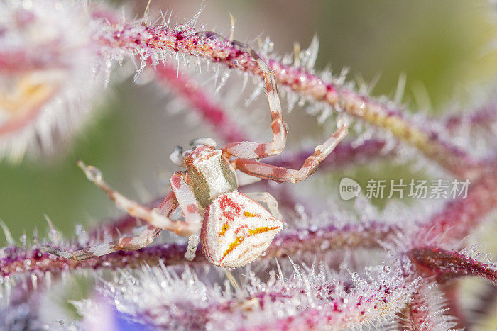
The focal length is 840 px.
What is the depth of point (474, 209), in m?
0.044
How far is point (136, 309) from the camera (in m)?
0.034
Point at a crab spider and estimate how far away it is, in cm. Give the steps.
Location: (216, 195)
Opposite edges: (63, 256), (346, 125)
Span in the image = √((346 − 63)² + (256 − 125)²) = 312 px
Real span ≈ 1.4 cm
Depth = focal length × real span ÷ span in the image = 840 × 1.4 ÷ 312 = 3.8 cm
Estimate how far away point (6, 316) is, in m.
0.044
